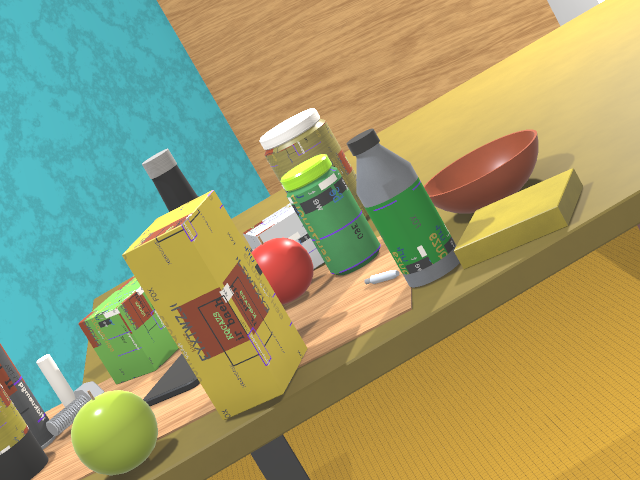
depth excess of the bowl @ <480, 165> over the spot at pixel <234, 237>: 0.25 meters
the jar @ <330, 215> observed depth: 1.57 meters
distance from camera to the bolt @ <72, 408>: 1.61 meters
